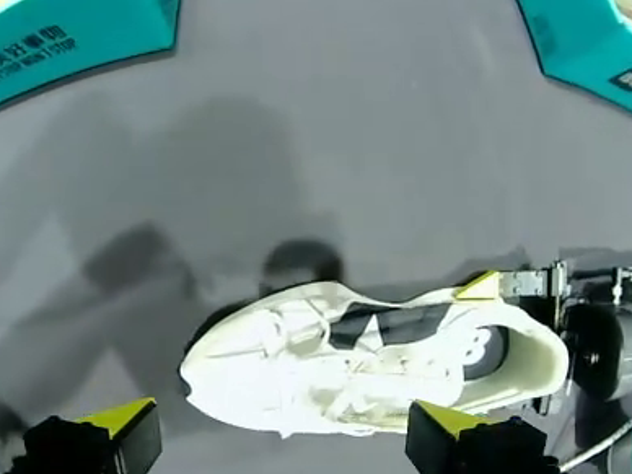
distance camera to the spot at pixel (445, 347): 207 mm
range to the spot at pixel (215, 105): 282 mm
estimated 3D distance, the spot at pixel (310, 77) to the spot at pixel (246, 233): 151 mm
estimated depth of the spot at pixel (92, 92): 273 mm
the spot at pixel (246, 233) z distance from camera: 282 mm
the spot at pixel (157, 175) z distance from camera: 278 mm
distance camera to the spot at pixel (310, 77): 288 mm
